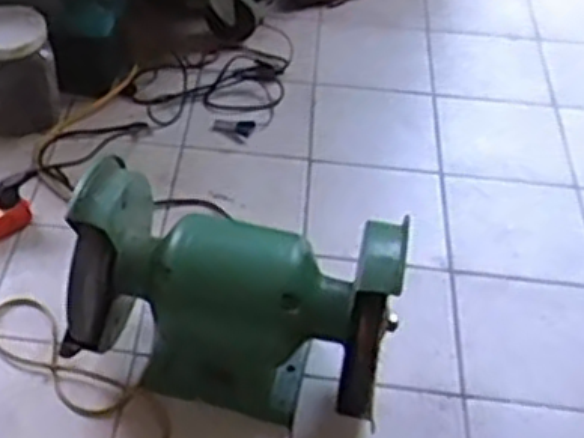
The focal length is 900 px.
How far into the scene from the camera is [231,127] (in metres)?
1.419

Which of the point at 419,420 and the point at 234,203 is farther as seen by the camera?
the point at 234,203

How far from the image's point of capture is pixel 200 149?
1.383 meters

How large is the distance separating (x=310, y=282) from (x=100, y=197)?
24.5cm

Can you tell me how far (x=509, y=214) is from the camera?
134.9 centimetres

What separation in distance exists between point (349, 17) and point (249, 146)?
1.367ft

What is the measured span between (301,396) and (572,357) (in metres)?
0.351

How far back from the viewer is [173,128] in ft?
4.624

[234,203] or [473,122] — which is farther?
[473,122]

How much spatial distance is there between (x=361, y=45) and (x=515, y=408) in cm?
75.0

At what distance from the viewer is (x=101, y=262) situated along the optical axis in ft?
3.179

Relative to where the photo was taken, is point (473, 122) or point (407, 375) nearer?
point (407, 375)

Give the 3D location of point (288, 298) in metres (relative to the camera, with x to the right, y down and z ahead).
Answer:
(-0.005, 0.083, 0.952)

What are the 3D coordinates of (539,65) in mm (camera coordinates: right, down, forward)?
(435, -274, 1639)

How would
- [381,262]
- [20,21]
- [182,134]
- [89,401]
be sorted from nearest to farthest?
[381,262], [89,401], [20,21], [182,134]

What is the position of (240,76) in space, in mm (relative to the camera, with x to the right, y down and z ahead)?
(-88, -242, 1504)

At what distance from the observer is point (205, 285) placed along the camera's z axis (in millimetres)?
939

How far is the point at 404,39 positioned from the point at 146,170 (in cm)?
59.0

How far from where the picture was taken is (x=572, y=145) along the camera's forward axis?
4.818 ft

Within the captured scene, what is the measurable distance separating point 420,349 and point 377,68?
585 mm

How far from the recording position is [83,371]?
3.511 feet

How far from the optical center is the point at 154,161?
1351 millimetres

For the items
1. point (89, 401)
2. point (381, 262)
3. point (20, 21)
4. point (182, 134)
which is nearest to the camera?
point (381, 262)
